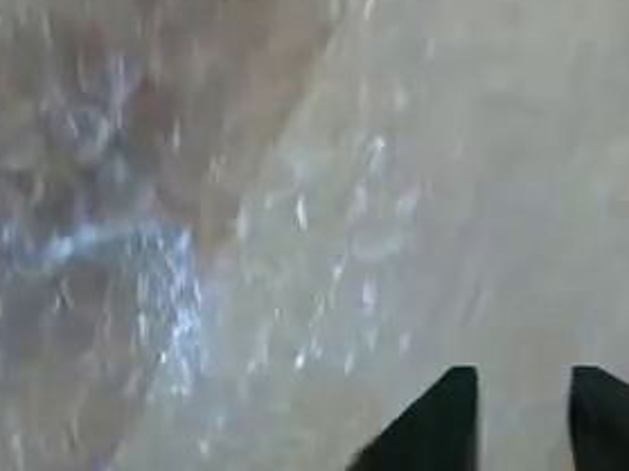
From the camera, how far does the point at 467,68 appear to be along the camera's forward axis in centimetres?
14.3

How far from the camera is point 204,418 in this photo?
150mm

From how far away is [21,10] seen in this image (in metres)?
0.13

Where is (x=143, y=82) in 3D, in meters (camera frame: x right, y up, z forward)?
(-0.028, 0.025, 0.131)

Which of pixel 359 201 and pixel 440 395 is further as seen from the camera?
pixel 359 201

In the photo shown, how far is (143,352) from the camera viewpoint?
0.473 ft

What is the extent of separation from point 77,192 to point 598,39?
0.10 m

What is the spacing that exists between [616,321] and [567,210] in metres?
0.03

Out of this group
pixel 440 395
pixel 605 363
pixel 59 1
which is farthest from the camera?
pixel 605 363

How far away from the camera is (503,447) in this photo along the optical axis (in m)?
0.17

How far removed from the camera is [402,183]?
0.15m

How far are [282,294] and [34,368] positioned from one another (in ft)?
0.15

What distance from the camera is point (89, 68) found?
13.0 centimetres

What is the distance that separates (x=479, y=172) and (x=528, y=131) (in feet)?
0.05

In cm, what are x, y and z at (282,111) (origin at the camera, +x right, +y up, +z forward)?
(-0.5, 2.2, 13.8)

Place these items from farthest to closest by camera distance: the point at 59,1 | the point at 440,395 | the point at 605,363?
the point at 605,363 > the point at 59,1 > the point at 440,395

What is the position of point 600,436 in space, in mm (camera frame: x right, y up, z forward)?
(35, -24, 83)

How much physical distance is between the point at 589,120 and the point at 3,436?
130 millimetres

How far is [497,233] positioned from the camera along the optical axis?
15.3cm

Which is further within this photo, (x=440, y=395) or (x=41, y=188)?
(x=41, y=188)

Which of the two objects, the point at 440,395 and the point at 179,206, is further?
the point at 179,206

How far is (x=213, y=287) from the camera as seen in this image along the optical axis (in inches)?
5.65

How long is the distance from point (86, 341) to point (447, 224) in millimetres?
72
